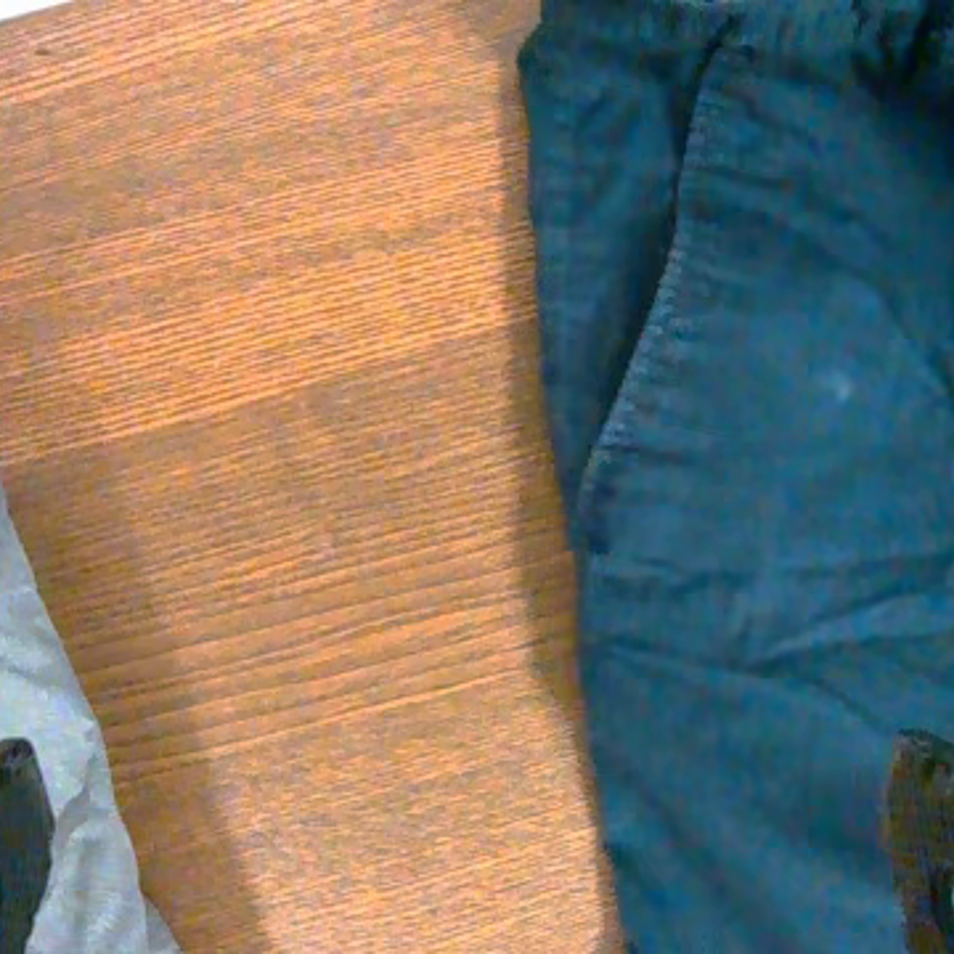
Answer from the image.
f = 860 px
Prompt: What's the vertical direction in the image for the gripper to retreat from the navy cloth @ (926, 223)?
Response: down

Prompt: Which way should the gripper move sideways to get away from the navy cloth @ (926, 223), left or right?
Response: left

